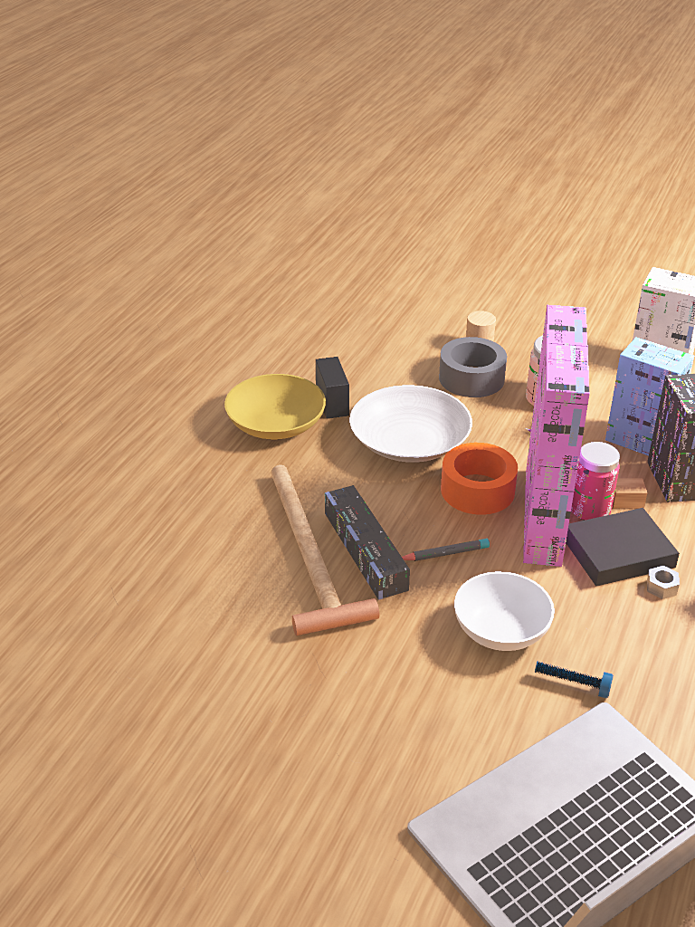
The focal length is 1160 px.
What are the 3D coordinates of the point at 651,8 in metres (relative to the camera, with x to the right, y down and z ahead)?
(0.924, -1.383, 3.522)

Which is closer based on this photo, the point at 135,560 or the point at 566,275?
the point at 135,560

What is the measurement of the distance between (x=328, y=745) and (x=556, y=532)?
16.99 inches

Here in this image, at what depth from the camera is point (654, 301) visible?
73.39 inches

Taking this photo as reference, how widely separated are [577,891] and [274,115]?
84.49 inches

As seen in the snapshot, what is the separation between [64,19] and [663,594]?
271.5 cm

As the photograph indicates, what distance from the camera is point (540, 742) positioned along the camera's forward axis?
52.61 inches

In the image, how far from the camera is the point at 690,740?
1354 millimetres

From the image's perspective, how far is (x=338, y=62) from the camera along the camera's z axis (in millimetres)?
3141

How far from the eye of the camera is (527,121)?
2821mm

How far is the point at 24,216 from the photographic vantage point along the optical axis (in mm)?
2412

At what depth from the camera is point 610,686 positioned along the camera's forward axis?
4.545 ft

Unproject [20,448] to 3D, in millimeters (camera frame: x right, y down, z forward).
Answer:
(-506, -23, 1790)

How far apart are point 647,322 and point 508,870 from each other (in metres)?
1.001

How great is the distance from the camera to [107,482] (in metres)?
1.725

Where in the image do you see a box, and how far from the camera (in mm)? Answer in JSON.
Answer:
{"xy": [667, 310], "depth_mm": 1864}

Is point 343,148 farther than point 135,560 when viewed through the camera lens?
Yes

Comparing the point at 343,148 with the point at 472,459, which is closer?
the point at 472,459
